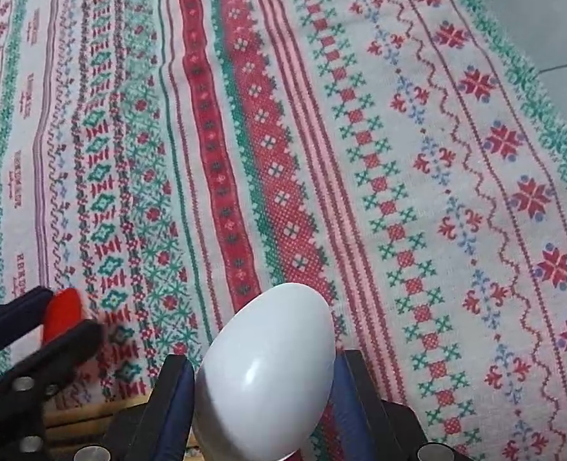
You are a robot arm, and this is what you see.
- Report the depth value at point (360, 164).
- The depth is 6.6 in.
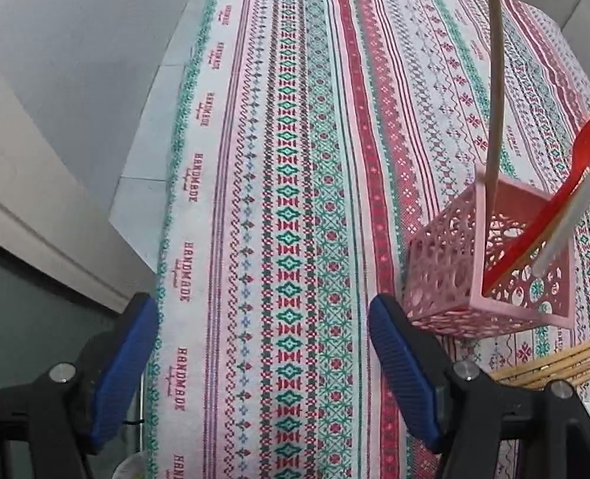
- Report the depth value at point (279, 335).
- The depth is 8.6 in.
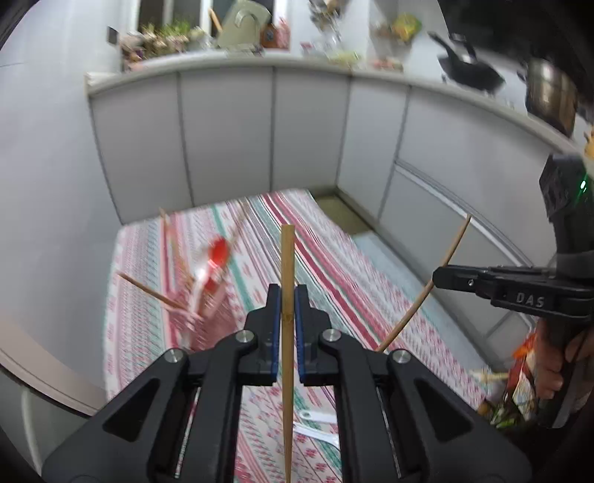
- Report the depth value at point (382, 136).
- The depth is 33.7 in.
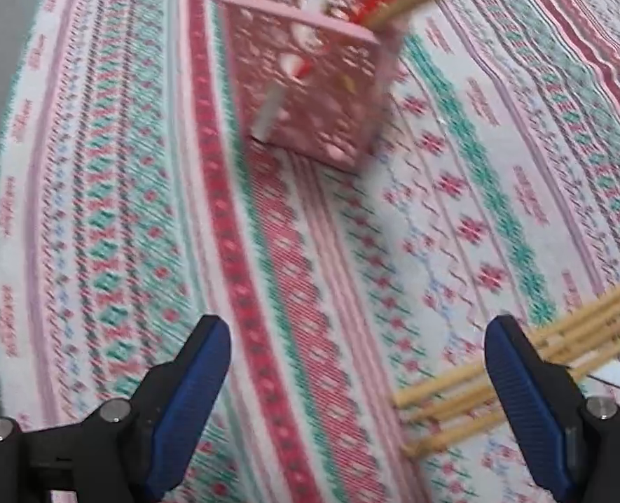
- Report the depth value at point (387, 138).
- The depth is 9.2 in.
